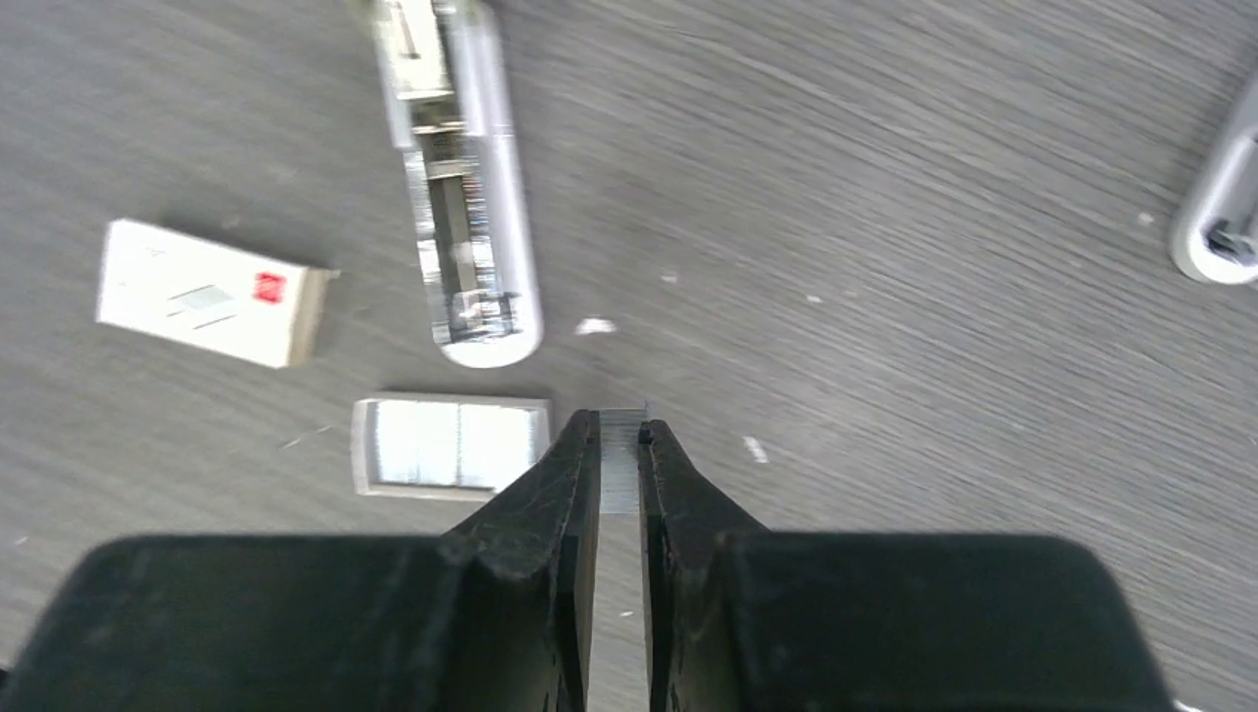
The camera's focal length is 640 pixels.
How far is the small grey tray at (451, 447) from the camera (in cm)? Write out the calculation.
True size ≈ 3.3 cm
Edges: (448, 499), (452, 397)
Size in the image = sqrt((452 - 448)^2 + (499 - 397)^2) = 102 px
Distance = focal length * true size / size in the image = 640 * 3.3 / 102 = 20.7 cm
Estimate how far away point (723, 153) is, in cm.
19.1
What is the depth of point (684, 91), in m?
0.189
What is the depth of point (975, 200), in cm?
19.3
